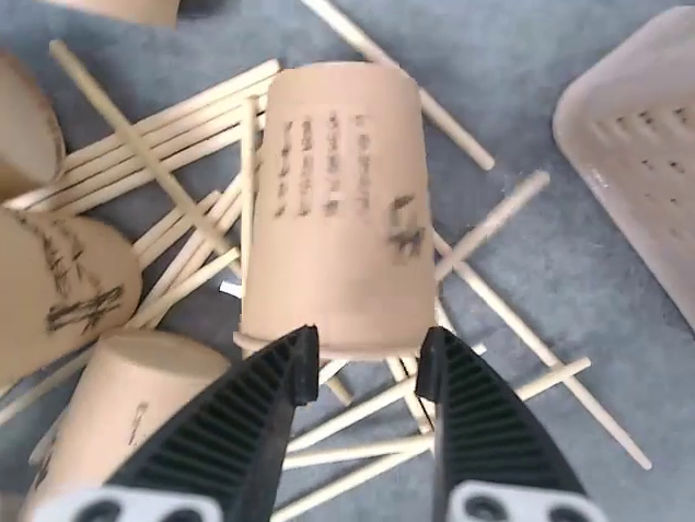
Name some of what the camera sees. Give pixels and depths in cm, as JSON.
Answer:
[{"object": "basket", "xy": [643, 163], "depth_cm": 15.6}]

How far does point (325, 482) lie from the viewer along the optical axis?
244 millimetres

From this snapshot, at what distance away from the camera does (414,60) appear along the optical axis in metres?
0.200

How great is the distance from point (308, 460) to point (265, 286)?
0.349 ft

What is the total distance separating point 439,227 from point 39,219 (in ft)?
0.495

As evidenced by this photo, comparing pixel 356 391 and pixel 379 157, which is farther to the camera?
pixel 356 391

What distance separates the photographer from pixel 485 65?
19.9cm

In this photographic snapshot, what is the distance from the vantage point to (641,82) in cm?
14.0

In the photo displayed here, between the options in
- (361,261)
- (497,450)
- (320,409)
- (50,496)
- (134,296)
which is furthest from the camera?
(320,409)

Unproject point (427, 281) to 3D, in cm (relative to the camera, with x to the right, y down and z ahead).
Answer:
(2.7, 0.7, 16.7)

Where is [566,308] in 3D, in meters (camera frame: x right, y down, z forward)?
(0.098, 0.021, 0.218)

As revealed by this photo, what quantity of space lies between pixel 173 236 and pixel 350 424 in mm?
119

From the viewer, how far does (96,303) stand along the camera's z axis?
186 mm

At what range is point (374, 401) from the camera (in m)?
0.224

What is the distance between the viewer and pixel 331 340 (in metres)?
0.151

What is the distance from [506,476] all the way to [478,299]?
143mm

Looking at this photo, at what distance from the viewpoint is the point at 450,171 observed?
208 mm

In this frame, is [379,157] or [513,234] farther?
[513,234]
